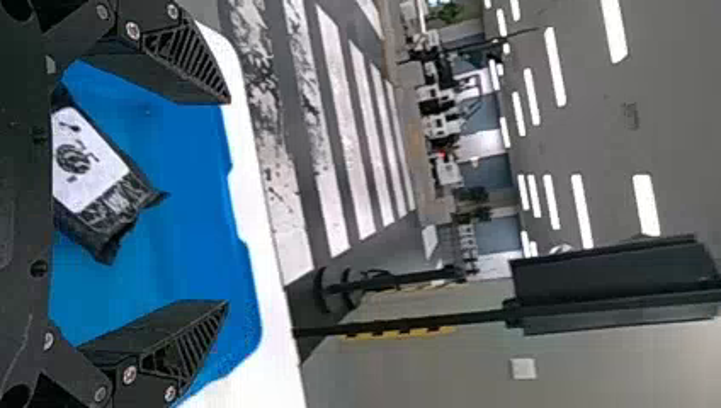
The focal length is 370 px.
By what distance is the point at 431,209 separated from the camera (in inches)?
287.01

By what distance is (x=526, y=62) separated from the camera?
812.8cm

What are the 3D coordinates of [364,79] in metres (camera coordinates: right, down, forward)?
(0.048, -1.552, 4.604)

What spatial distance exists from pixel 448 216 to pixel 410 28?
513.3 centimetres

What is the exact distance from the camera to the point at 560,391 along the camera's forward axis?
216.8 cm

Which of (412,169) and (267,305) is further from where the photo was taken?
(412,169)

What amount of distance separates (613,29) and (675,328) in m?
3.13

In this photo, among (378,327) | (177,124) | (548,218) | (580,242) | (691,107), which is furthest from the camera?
(548,218)

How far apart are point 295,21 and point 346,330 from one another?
2.29 metres

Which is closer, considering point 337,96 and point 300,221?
point 300,221

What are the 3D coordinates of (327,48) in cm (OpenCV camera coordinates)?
(-31.5, -144.8, 343.8)

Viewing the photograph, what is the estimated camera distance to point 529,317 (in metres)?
1.50

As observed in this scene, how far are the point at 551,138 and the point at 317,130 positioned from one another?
597.7 centimetres

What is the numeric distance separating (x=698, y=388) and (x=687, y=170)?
1.78m

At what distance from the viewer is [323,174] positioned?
284.6cm

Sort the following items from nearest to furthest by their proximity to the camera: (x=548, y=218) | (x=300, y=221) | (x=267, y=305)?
(x=267, y=305) → (x=300, y=221) → (x=548, y=218)

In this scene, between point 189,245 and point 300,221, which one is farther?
point 300,221

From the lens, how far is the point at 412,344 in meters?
2.42

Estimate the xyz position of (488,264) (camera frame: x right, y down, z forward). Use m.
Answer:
(4.041, 1.952, 11.606)

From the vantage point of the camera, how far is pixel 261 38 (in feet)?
7.38

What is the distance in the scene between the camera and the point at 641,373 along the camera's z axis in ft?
6.69

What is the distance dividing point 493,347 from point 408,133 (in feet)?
18.20

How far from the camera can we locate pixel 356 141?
381.2 centimetres
